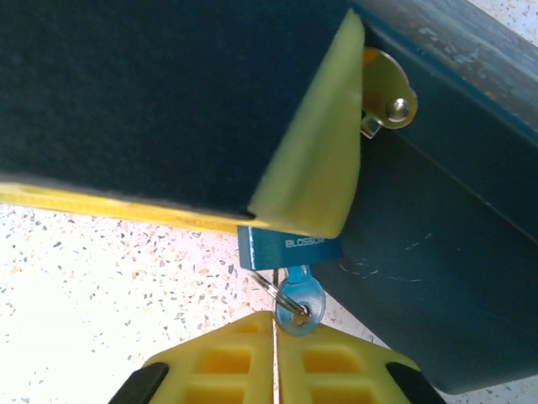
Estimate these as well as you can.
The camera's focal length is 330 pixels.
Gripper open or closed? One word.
Closed
Which way should I jog the tool to line it up with the brass clasp at x=388, y=88, left or right?
Right
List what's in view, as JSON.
["blue padlock", "key", "key ring", "brass-coloured metal clasp", "dark box with yellow edging", "yellow gripper fingers", "speckled surface"]
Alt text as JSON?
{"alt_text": "A gripper near a blue padlock with a key in it, hanging beside a dark box with yellow edging on a speckled surface"}
